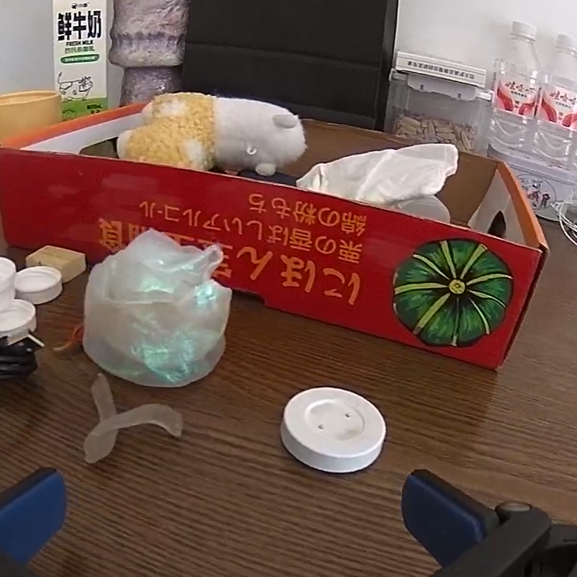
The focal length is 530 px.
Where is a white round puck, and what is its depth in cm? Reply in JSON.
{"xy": [333, 421], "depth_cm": 20.1}
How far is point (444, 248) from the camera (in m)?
0.228
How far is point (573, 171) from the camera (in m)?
0.537
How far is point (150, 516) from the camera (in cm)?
16.9
